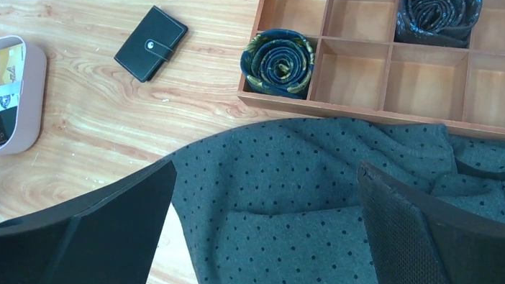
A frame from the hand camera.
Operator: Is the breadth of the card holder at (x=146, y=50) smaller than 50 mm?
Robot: No
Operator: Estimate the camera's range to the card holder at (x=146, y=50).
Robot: 18.2 in from the camera.
